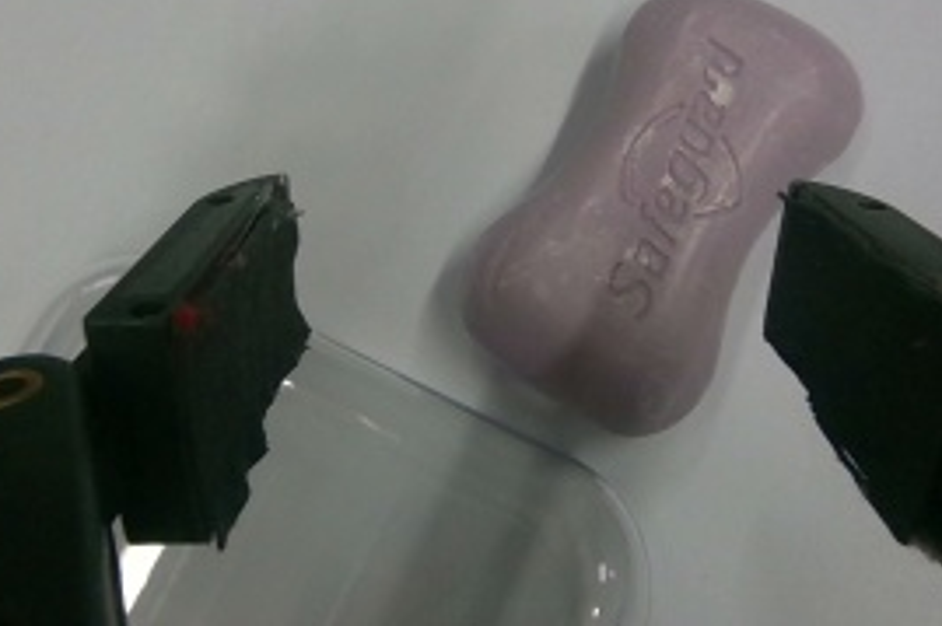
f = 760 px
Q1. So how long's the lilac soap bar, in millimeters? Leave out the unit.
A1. 89

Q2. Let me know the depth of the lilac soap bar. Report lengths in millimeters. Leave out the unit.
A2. 138

